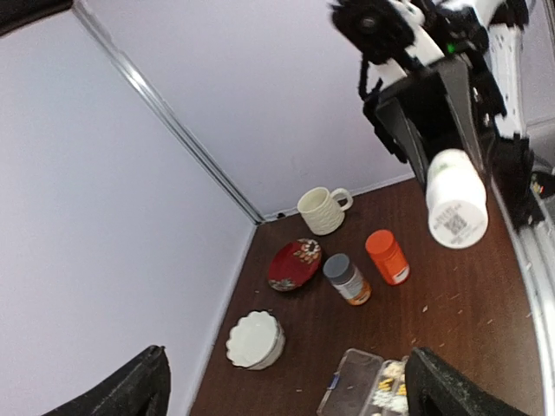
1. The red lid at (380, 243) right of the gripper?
yes
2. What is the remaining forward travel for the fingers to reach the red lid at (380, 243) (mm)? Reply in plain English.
The forward distance from the fingertips along the gripper's axis to the red lid at (380, 243) is 356 millimetres.
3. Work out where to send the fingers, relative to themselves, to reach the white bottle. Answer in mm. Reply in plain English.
The move that takes the tool tip to the white bottle, in its own frame, is 66 millimetres to the right, 53 millimetres up and 35 millimetres forward.
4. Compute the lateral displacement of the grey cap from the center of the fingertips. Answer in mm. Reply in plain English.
Laterally, the grey cap lies away from the gripper tips by 87 millimetres to the right.
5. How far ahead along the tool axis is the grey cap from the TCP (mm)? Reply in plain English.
In the pointing direction, the distance still to close between the jaws and the grey cap is 352 millimetres.
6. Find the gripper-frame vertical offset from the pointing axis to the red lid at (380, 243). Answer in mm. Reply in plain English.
The up/down offset of the red lid at (380, 243) from the tool axis, in gripper coordinates, is 151 millimetres down.
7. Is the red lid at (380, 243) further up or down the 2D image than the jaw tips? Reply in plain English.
The red lid at (380, 243) is further up in the 2D image.
